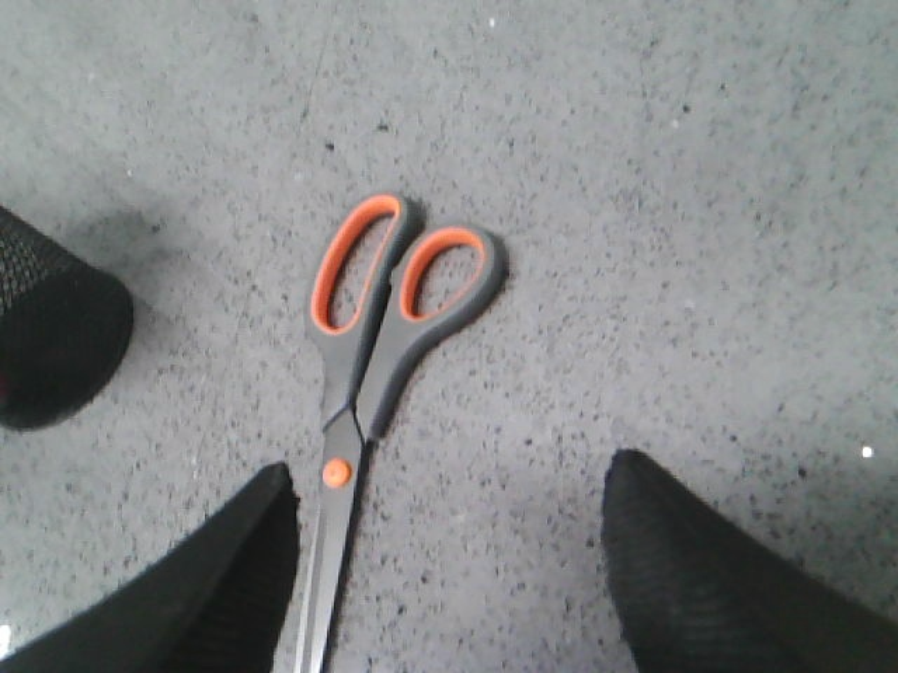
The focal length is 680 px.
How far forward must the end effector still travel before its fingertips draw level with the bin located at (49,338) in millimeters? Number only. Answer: 171
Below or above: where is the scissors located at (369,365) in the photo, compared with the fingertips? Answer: above
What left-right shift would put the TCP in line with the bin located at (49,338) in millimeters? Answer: 166 to the left
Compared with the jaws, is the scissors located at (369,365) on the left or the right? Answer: left
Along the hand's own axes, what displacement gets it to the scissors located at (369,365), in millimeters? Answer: 30 to the left; 35 down; 138 forward
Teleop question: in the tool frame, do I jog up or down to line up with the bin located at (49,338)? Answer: down
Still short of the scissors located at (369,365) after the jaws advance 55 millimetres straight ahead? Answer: yes
